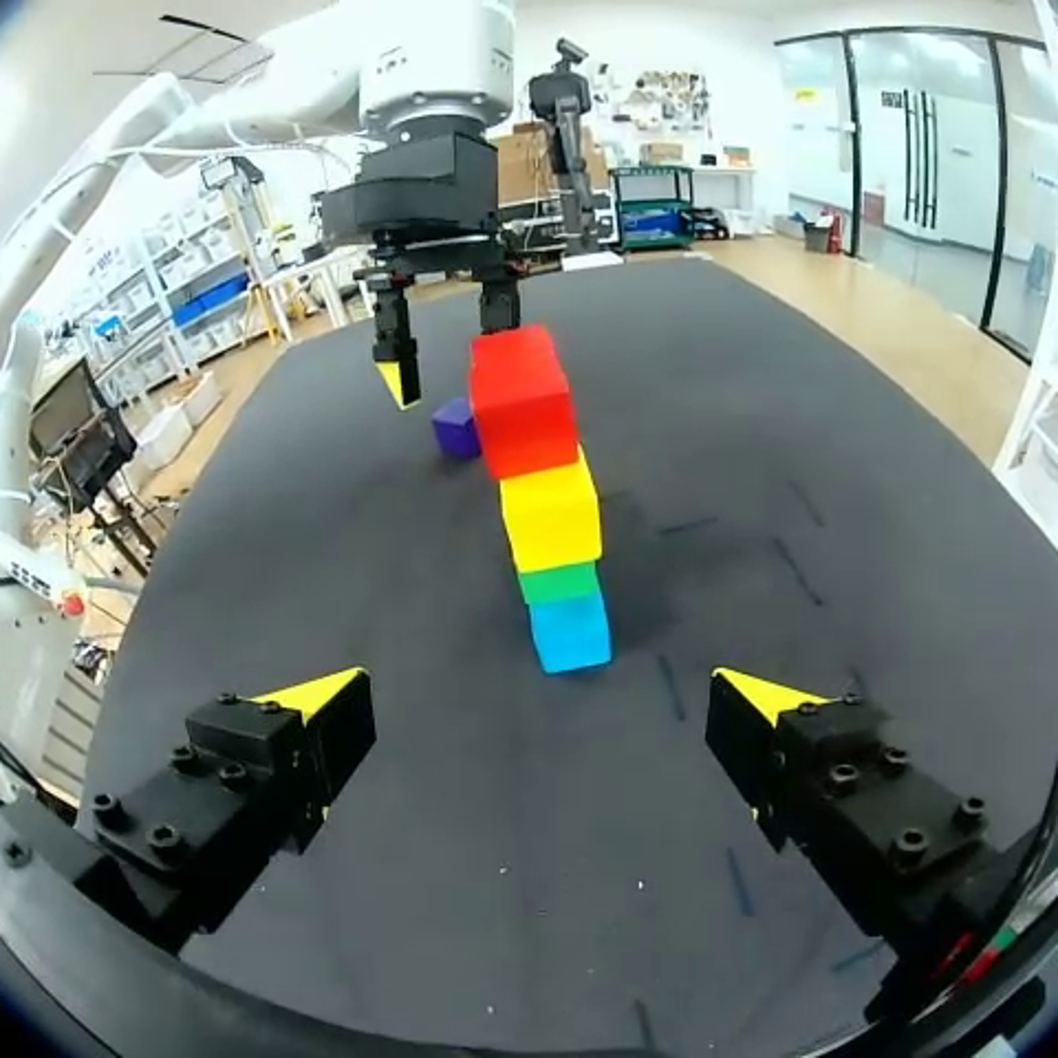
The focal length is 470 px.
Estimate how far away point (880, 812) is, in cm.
4.3
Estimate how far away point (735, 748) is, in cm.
8.6
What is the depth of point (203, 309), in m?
3.110
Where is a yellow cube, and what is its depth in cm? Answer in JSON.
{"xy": [549, 505], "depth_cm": 14.7}
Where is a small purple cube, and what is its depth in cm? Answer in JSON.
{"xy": [457, 430], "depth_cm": 30.7}
